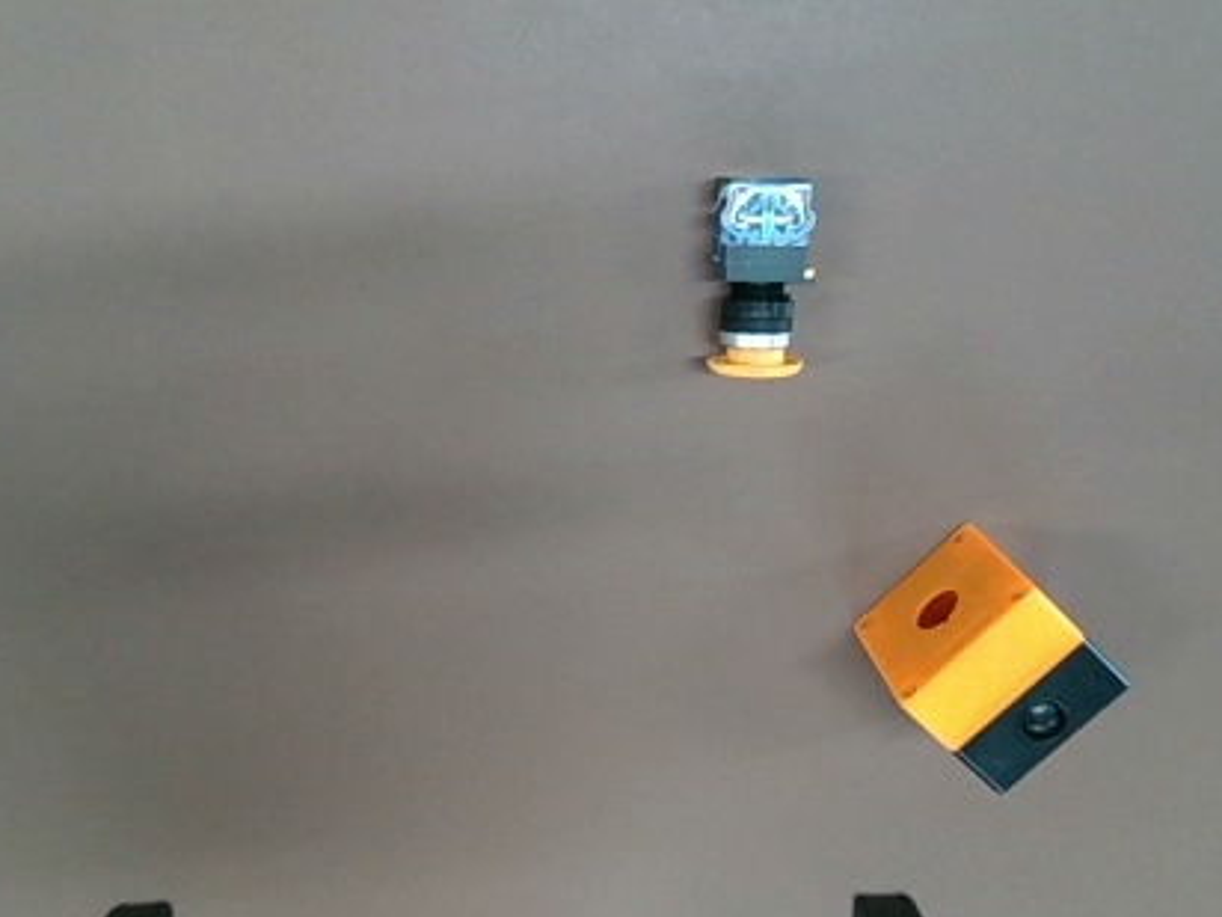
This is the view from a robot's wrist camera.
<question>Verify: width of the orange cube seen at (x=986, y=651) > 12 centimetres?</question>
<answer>No.</answer>
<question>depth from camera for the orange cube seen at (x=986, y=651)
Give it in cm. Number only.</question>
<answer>45.2</answer>
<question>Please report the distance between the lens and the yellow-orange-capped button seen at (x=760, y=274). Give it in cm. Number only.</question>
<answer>44.3</answer>
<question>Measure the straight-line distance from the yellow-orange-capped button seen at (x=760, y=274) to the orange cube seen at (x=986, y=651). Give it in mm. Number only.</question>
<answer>172</answer>
